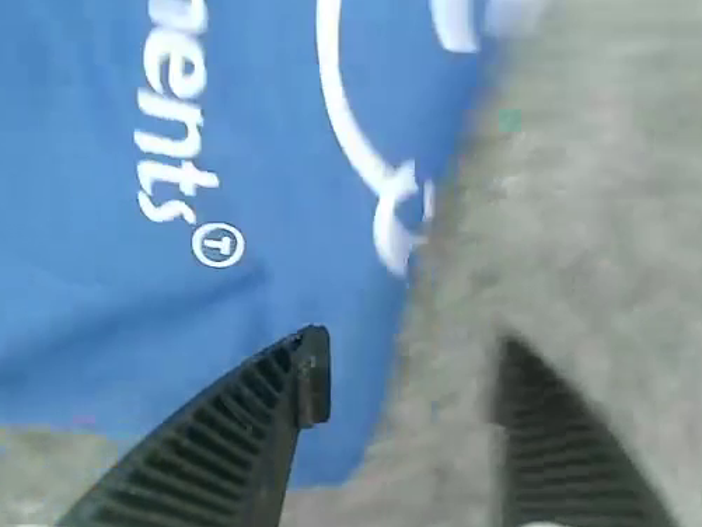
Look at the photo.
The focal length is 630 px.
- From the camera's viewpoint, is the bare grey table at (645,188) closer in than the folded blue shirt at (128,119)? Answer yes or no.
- no
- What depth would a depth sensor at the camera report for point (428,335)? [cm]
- ~20.6 centimeters
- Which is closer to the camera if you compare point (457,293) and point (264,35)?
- point (264,35)
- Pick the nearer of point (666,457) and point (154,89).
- point (154,89)
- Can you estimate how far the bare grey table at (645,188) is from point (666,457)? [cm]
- ~10.8 centimeters
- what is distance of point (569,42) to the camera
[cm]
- ~17.5 centimeters
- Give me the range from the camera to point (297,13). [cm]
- ~16.4 centimeters
